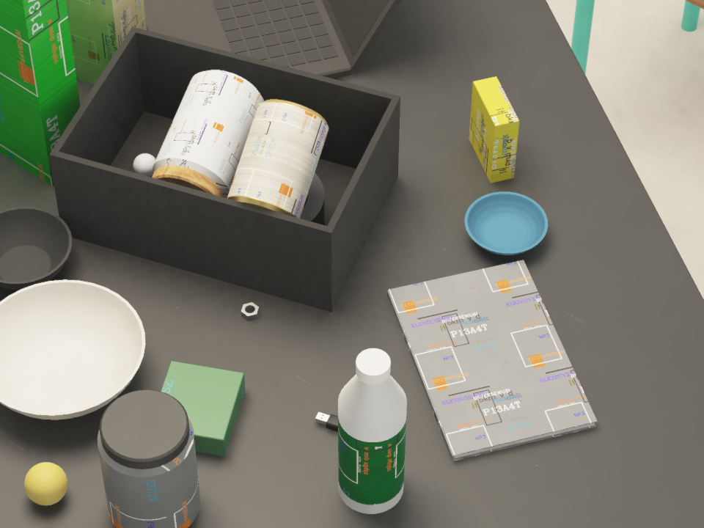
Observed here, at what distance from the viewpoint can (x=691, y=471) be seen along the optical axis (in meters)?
1.888

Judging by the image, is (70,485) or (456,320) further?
(456,320)

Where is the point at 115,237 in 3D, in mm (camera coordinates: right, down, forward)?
(-242, -27, 2051)

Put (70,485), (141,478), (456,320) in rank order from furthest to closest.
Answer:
(456,320) → (70,485) → (141,478)

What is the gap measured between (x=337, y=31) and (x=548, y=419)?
1.891 feet

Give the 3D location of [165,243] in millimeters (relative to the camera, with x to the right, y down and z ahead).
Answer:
(-189, -21, 2028)

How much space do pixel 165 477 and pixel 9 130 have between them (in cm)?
51.9

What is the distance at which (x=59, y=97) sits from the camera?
2054mm

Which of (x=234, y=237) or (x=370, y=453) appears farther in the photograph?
(x=234, y=237)

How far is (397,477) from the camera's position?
183.0 centimetres

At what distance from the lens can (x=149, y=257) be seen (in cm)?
205.4

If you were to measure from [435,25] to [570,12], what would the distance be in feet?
4.195

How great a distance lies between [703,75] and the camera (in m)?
3.422

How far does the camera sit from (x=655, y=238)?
2.080 m

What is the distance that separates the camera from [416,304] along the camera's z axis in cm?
200.8

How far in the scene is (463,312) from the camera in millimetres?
2001

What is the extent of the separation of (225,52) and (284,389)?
0.376 m
